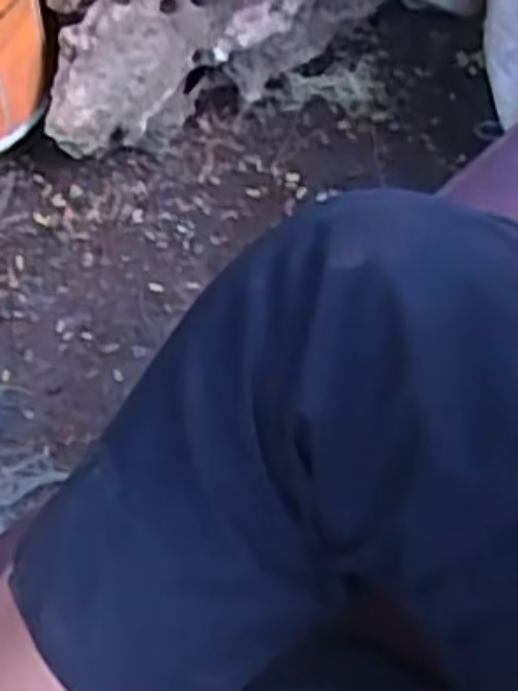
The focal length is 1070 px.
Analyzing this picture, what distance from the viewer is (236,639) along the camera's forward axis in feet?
1.456

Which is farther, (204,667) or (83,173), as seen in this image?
(83,173)

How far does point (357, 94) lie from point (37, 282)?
0.286 metres

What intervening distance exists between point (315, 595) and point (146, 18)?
436 mm

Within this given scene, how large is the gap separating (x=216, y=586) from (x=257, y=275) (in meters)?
0.127

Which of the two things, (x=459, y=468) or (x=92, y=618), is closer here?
(x=459, y=468)

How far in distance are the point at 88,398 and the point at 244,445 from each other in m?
0.289

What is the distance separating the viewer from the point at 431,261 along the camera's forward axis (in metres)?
0.409

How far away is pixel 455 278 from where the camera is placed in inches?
16.13

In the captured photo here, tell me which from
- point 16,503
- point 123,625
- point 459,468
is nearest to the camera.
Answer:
point 459,468

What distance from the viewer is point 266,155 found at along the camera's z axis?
2.636 feet

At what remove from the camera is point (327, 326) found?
0.412 metres

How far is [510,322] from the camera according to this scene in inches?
16.22

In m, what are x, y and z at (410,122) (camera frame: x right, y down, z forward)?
(0.116, -0.172, 0.823)

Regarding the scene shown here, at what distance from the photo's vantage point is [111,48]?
28.45 inches

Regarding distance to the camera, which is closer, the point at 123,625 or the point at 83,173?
the point at 123,625

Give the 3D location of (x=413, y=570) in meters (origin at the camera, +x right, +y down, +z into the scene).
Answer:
(0.059, 0.086, 0.416)

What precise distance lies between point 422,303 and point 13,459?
13.82 inches

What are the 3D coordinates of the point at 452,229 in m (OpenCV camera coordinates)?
(0.075, -0.045, 0.419)

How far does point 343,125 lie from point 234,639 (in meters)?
0.478

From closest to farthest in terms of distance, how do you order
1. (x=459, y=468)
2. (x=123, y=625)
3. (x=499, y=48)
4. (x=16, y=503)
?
1. (x=459, y=468)
2. (x=123, y=625)
3. (x=16, y=503)
4. (x=499, y=48)

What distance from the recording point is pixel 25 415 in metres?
0.690

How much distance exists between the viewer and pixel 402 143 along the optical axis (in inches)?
32.24
